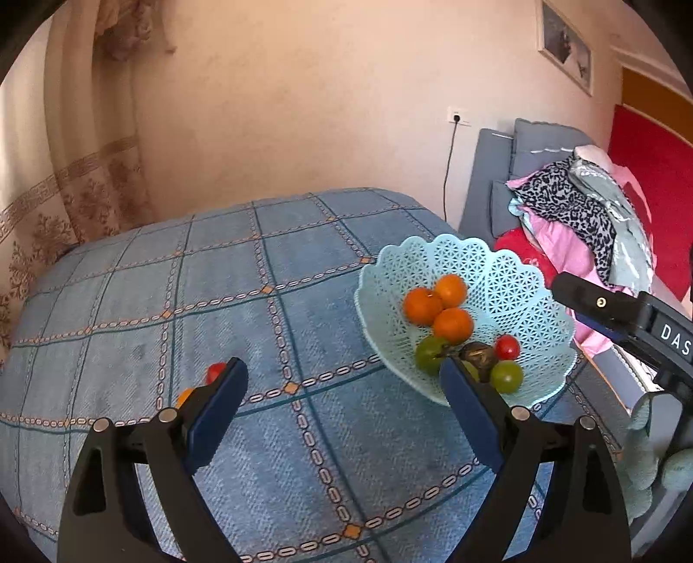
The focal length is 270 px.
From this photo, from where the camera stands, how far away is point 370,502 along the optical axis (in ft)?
0.455

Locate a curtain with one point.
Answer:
[65, 195]

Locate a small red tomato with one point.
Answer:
(215, 371)

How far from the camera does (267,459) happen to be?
160 millimetres

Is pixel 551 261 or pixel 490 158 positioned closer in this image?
pixel 551 261

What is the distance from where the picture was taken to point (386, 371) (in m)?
0.223

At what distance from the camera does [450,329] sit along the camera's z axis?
0.215 meters

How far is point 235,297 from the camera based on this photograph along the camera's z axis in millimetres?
286

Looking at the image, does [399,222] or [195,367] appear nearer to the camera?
[195,367]

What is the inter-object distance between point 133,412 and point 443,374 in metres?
0.252

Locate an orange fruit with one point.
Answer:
(185, 395)

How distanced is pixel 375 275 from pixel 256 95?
995mm

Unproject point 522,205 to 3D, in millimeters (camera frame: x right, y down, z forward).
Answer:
(943, -425, 1128)

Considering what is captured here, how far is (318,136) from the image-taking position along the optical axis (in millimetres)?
1003

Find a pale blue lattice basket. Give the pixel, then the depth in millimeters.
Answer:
(524, 277), 250 millimeters

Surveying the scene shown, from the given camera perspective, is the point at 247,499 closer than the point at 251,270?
Yes

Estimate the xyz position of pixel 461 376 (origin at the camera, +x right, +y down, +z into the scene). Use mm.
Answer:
(44, 34, 90)

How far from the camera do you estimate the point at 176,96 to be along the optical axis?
681mm

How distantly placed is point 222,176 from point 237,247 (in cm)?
80.9

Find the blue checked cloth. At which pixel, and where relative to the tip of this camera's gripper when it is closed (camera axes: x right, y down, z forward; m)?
(303, 433), offset (-0.030, 0.078, 0.049)

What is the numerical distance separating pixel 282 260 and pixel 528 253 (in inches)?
51.43

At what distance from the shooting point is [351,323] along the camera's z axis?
26.5 cm
